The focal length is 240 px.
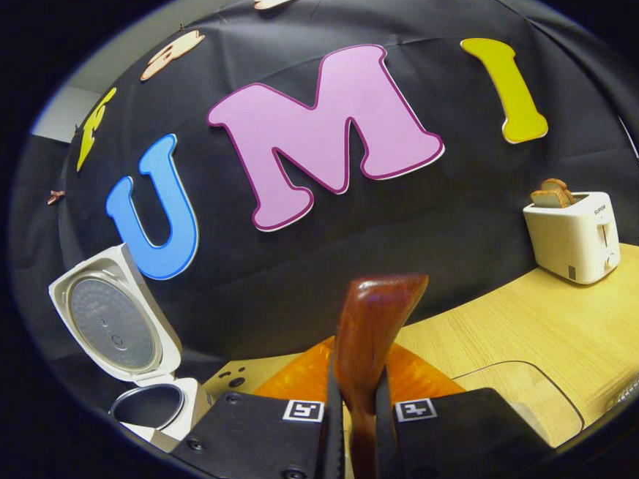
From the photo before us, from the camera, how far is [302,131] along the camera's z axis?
1.164 ft

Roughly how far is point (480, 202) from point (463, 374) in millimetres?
355

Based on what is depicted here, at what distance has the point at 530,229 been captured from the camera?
358 millimetres

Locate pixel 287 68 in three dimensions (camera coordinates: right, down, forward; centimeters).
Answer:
(-7.6, -36.1, 32.0)

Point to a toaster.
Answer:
[574,235]

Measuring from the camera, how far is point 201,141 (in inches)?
14.80

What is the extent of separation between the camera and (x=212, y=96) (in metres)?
0.35

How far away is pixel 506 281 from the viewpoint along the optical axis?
419mm

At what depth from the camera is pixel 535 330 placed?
0.745ft

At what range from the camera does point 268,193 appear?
39.6 centimetres

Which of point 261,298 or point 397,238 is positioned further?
point 261,298

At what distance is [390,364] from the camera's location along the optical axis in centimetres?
9.9

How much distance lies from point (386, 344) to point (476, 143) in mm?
429

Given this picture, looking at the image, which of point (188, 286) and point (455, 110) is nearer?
point (455, 110)

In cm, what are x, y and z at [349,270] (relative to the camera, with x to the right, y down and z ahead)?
(5.6, 6.7, 43.9)

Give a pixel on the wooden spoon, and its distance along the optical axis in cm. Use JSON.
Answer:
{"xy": [369, 348], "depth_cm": 7.7}

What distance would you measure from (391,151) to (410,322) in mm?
423

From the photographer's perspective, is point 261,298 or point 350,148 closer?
point 350,148

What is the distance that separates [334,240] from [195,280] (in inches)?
12.96
